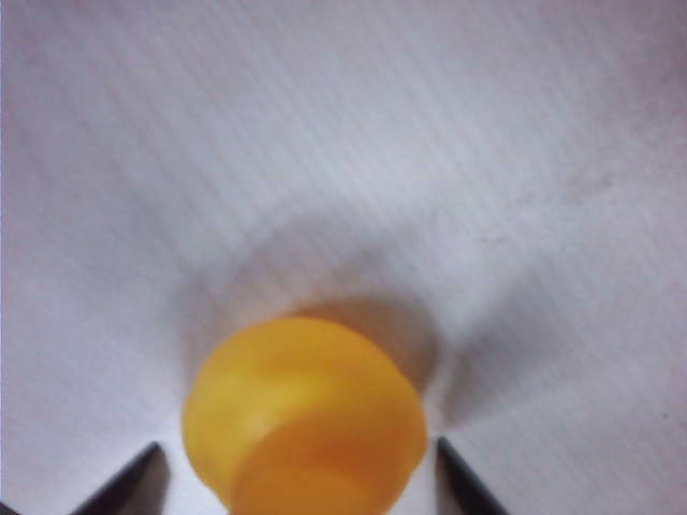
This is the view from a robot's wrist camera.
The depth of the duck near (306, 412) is 80 millimeters.
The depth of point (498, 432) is 107 millimeters.
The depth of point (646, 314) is 94 millimeters.
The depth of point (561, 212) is 87 millimeters.
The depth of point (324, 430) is 79 millimeters.
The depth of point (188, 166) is 89 millimeters.
